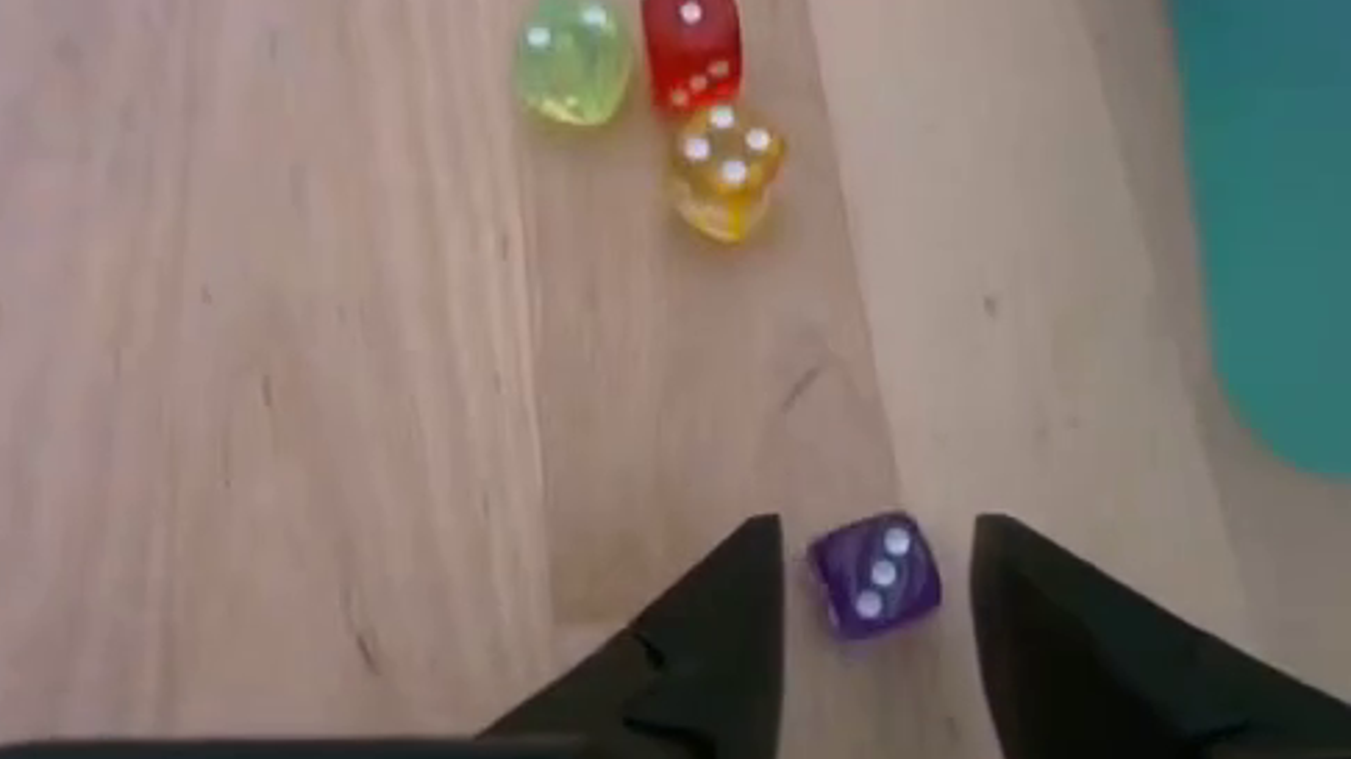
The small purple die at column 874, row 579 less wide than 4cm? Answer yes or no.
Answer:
Yes.
